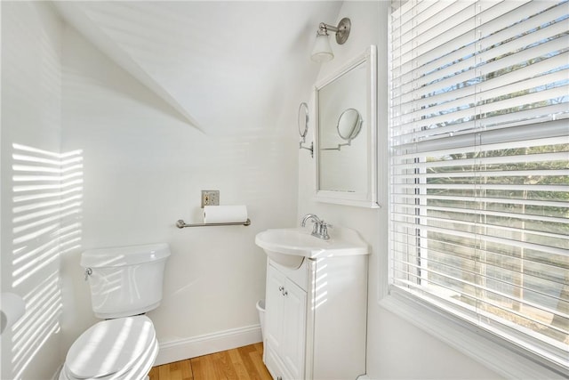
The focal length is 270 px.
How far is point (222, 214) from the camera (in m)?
1.867
